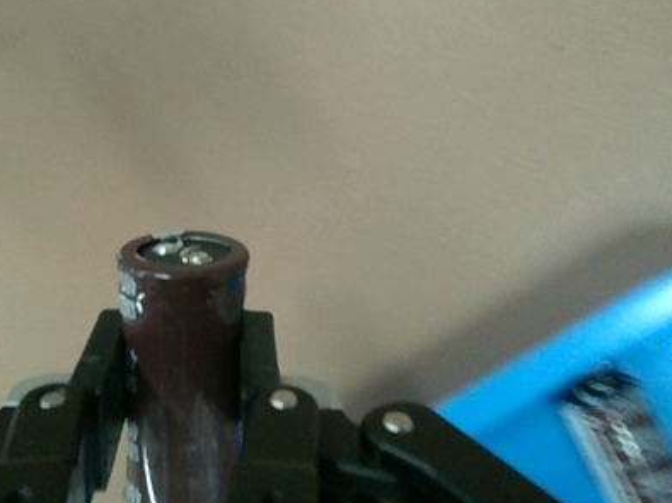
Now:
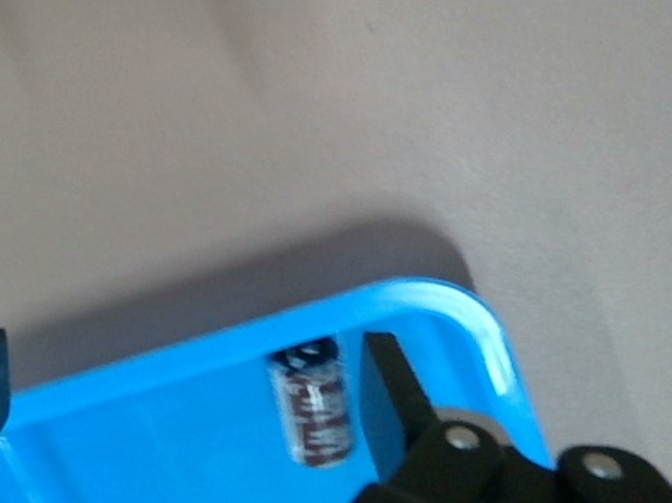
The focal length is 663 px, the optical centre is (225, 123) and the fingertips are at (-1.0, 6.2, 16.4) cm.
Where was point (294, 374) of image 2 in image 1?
[591, 409]
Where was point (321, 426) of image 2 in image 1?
[645, 472]
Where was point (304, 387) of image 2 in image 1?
[606, 423]
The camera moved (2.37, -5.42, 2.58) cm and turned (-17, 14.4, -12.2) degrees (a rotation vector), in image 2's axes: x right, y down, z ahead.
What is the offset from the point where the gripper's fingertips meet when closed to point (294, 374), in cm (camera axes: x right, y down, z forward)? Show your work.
In image 1: (591, 409)
Lens distortion: small
With the camera's turn undone = (591, 409) rotated by (17, -14.4, 12.2) degrees = (340, 225)
Disparity in y = 225 - 374 = -149 px
Pixels from centre = 225 - 123 = 102 px
Depth = (focal length * move down - pixels from centre * move ahead) / disparity = (663 * (-5.42) - 102 * 2.58) / (-149) = (-3593.46 - 263.16) / (-149) = -3856.62 / (-149) = 25.9 cm
Right of the camera = (x - centre x) * depth / focal length = (294 - 225) * 25.9 / 663 = 2.7 cm
Down from the camera = (y - centre y) * depth / focal length = (374 - 123) * 25.9 / 663 = 9.8 cm
From the fingertips = (right, down, depth) - fingertips = (2.7, 9.8, 25.9) - (-1.0, 6.2, 16.4) = (3.7, 3.6, 9.5) cm
Between the fingers? no
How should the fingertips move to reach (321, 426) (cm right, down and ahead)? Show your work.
In image 1: (645, 472)
Lens distortion: small
With the camera's turn undone = (645, 472) rotated by (17, -14.4, 12.2) degrees = (364, 276)
Disparity in y = 276 - 426 = -150 px
Pixels from centre = 276 - 123 = 153 px
Depth = (focal length * move down - pixels from centre * move ahead) / disparity = (663 * (-5.42) - 153 * 2.58) / (-150) = (-3593.46 - 394.74) / (-150) = -3988.2 / (-150) = 26.6 cm
Right of the camera = (x - centre x) * depth / focal length = (321 - 225) * 26.6 / 663 = 3.9 cm
Down from the camera = (y - centre y) * depth / focal length = (426 - 123) * 26.6 / 663 = 12.2 cm
From the fingertips = (right, down, depth) - fingertips = (3.9, 12.2, 26.6) - (-1.0, 6.2, 16.4) = (4.9, 6.0, 10.2) cm
Between the fingers? no
